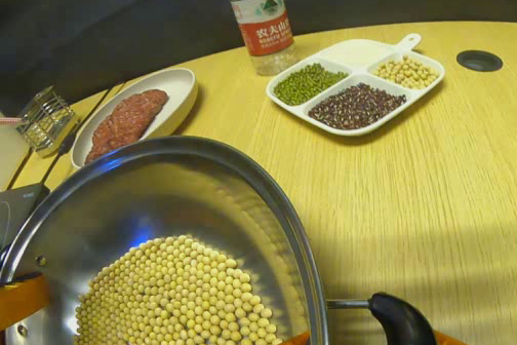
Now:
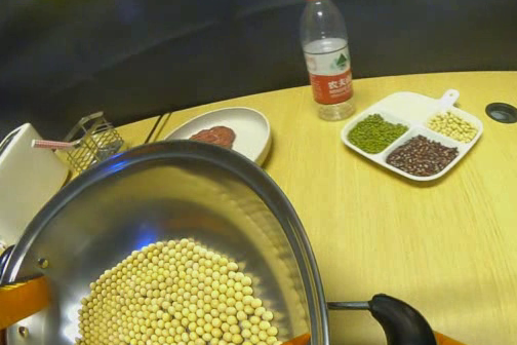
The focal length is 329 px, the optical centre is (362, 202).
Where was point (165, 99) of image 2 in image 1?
[116, 68]
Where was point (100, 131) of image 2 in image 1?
[53, 106]
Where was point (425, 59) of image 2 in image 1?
[390, 8]
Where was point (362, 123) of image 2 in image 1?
[296, 74]
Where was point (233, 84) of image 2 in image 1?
[180, 48]
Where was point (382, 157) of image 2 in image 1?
[304, 109]
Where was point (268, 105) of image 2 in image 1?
[210, 65]
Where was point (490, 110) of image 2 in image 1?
[464, 58]
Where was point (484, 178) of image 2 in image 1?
[439, 133]
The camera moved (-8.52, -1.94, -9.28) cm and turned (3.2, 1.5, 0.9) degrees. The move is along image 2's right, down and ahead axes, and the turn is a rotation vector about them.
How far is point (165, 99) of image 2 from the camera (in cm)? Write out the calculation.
Match in image 1: (116, 68)
Lens distortion: too large to triangulate
Depth ≈ 55.7 cm
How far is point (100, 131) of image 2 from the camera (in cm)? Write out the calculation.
Match in image 1: (53, 106)
Lens distortion: too large to triangulate
Depth ≈ 50.0 cm
